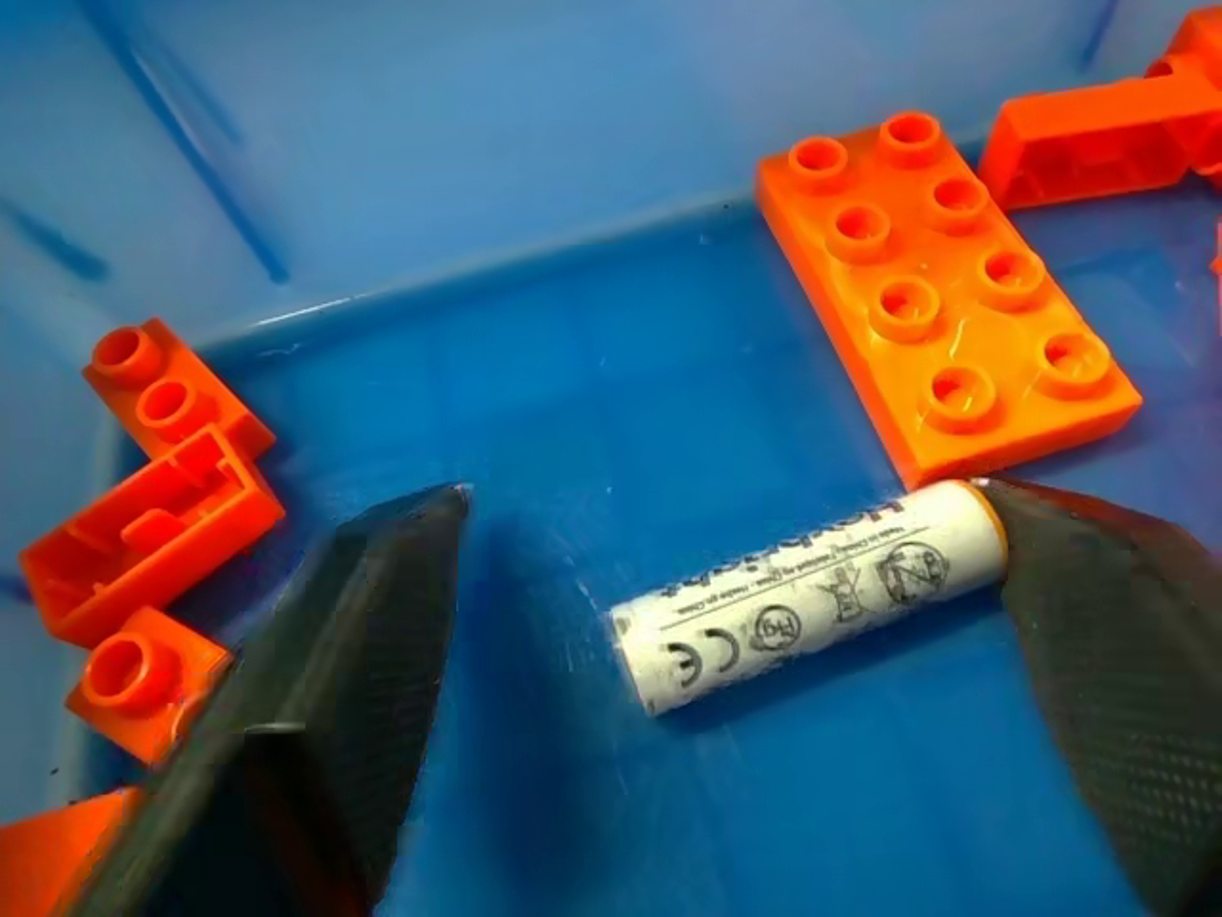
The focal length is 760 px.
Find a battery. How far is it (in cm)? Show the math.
Location: (697, 635)
Opposite edges: (625, 665), (996, 518)
Size in the image = √((996 − 625)² + (665 − 518)²) = 399 px
True size ≈ 4.8 cm
Depth = focal length × true size ÷ size in the image = 760 × 4.8 ÷ 399 = 9.1 cm
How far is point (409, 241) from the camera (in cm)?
12.9
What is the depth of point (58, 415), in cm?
11.8
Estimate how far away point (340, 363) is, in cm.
12.9
